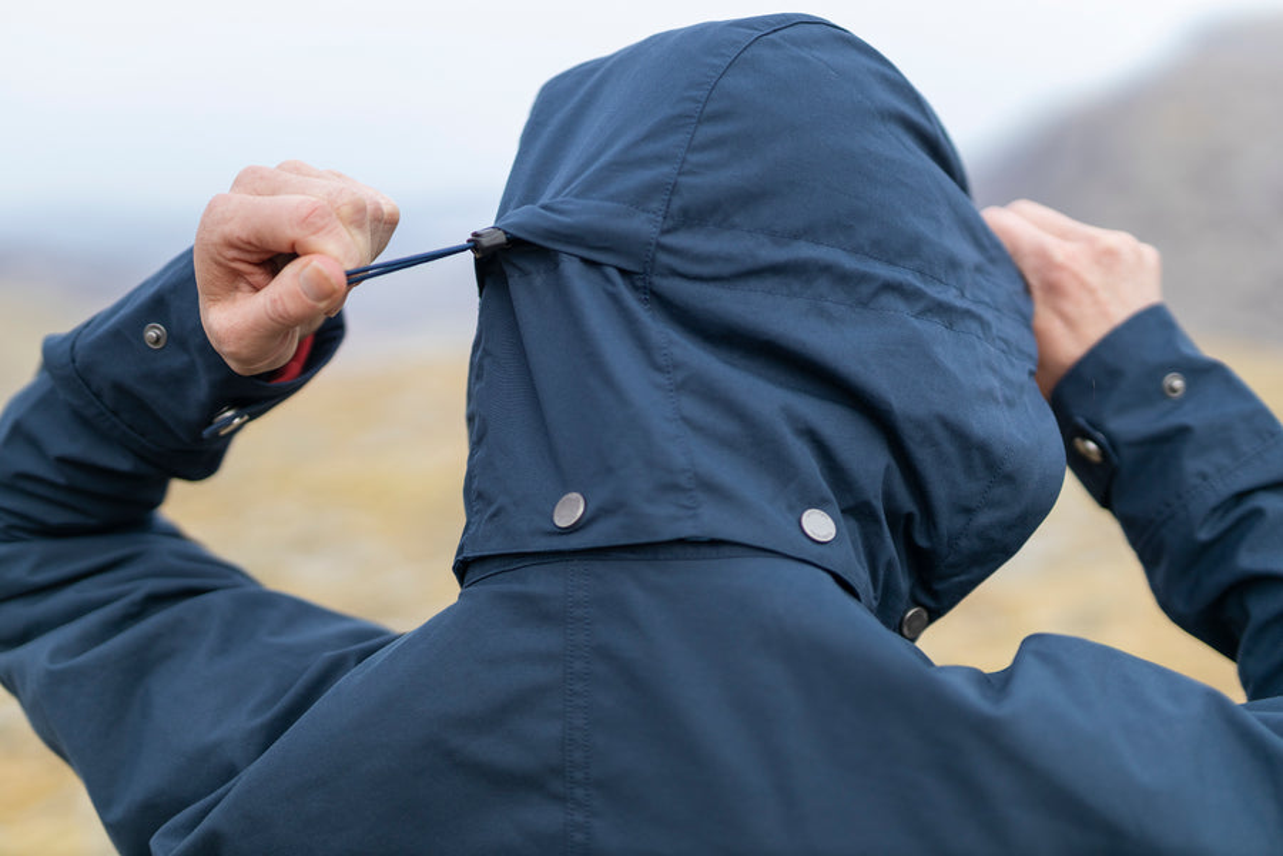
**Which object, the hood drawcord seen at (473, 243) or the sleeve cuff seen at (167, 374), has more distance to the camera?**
sleeve cuff

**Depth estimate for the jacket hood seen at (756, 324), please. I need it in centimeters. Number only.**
74

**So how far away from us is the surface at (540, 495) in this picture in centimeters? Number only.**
71

